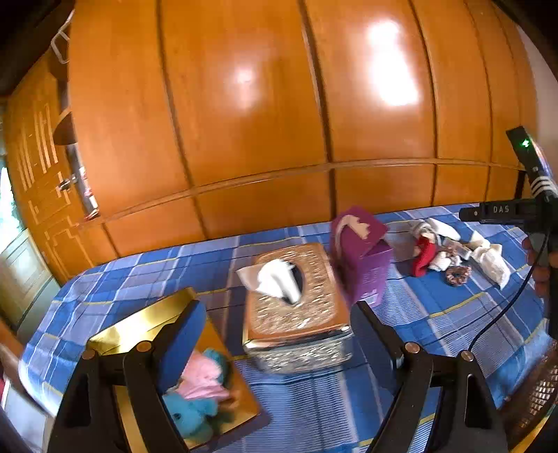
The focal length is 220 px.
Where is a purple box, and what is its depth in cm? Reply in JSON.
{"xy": [363, 261], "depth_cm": 26.7}
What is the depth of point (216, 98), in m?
0.431
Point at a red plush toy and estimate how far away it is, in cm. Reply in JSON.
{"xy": [427, 247], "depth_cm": 36.6}
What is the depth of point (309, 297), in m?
0.239
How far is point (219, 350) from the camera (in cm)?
30.5
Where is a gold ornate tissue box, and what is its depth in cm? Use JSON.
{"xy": [307, 335], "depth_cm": 20.3}
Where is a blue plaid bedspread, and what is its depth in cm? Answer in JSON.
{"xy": [334, 409], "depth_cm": 19.5}
